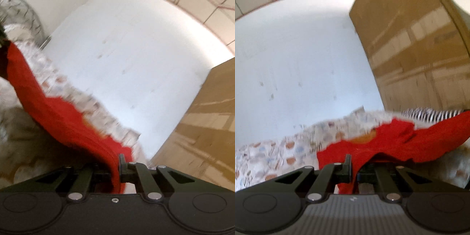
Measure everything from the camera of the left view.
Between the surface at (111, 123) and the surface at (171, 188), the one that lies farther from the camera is the surface at (111, 123).
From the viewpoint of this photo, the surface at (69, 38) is 1.70 m away.
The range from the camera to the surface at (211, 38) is 1.69 m.
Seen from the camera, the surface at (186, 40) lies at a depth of 1.68 m.
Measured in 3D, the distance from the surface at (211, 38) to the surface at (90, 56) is 2.17 m.
